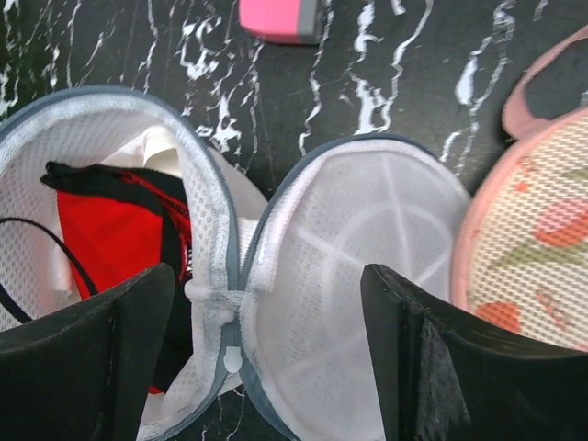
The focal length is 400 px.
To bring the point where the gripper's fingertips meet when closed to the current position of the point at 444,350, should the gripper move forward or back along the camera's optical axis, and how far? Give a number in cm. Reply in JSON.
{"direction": "back", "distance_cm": 7.2}

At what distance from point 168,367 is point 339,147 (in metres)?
0.146

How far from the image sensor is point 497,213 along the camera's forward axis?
0.641 ft

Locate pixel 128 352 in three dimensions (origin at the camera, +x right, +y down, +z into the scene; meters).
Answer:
(-0.043, 0.034, 0.102)

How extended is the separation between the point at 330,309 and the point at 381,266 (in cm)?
5.2

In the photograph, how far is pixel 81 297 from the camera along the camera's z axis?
0.803 ft

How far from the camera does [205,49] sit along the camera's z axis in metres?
0.284

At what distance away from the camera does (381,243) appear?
19.4 cm

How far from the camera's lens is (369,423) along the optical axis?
18.6 centimetres

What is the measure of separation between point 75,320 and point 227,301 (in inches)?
3.07

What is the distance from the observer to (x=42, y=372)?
0.214ft

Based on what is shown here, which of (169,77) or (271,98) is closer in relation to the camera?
(271,98)

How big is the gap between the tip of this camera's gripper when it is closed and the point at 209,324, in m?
0.038

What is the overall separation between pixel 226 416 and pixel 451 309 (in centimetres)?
25.6

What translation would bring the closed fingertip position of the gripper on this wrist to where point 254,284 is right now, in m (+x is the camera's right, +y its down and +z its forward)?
(-0.005, 0.007, 0.009)

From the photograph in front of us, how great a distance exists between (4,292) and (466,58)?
28.6 cm

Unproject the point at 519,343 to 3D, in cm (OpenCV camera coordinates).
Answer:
(4.1, 2.2, 7.2)

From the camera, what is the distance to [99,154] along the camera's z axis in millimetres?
206

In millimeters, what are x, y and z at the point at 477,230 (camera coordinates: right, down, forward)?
(91, 5, 199)

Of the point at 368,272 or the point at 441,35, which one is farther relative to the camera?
the point at 441,35

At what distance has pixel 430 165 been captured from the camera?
0.714 feet

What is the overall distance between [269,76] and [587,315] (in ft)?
0.743

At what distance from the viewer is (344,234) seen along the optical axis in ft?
0.604

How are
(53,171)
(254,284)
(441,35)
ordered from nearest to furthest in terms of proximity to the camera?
(254,284)
(53,171)
(441,35)

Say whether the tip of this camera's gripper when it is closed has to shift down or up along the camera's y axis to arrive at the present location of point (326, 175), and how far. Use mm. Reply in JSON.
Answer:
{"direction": "up", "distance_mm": 39}

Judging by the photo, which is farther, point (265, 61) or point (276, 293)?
point (265, 61)

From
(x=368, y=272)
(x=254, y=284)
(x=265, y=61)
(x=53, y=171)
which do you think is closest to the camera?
(x=368, y=272)
